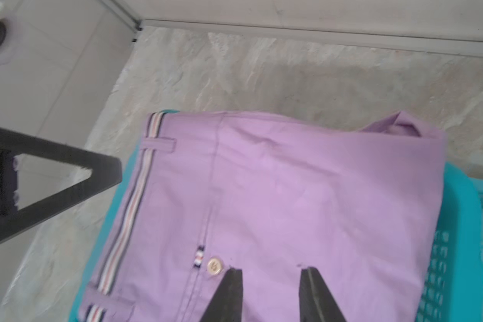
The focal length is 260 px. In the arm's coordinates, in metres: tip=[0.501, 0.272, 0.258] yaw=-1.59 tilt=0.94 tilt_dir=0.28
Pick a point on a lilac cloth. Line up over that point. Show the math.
Lilac cloth: pixel (292, 198)
Spot straight below the gripper: (337, 259)
Error right in the picture ≈ -0.035 m
Error up in the picture ≈ 0.045 m
Picture right, in the arm's axes = (cos(yaw), sin(yaw)) = (cos(-1.59), sin(-1.59)) = (-0.019, -1.000)
Picture up, in the arm's axes = (-sin(yaw), cos(yaw)) = (1.000, -0.019)
Move = error right × picture right + error up × picture up = -0.035 × (-0.019, -1.000) + 0.045 × (1.000, -0.019) = (0.046, 0.034) m
New position = tip + move = (0.501, 0.272) + (0.046, 0.034) = (0.547, 0.306) m
Length of the move = √(0.046² + 0.034²) = 0.057 m
Lined up before moving (within 0.02 m)? 0.057 ≥ 0.02, so no
